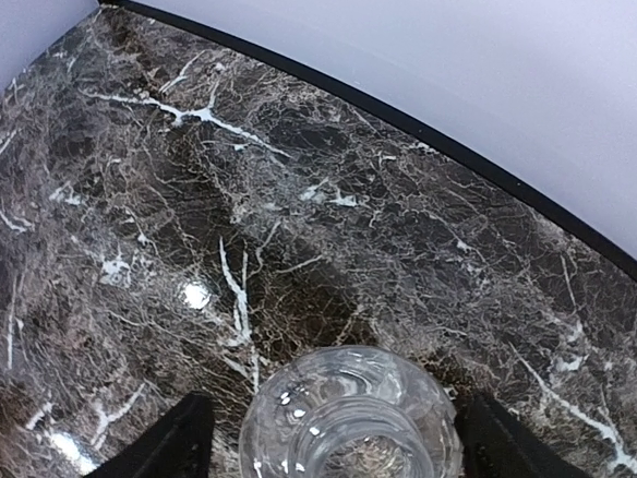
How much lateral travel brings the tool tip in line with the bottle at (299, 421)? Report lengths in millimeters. left: 18
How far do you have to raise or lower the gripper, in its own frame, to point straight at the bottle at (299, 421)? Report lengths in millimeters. down: 59
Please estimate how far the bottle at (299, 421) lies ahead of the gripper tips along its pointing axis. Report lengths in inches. 1.5
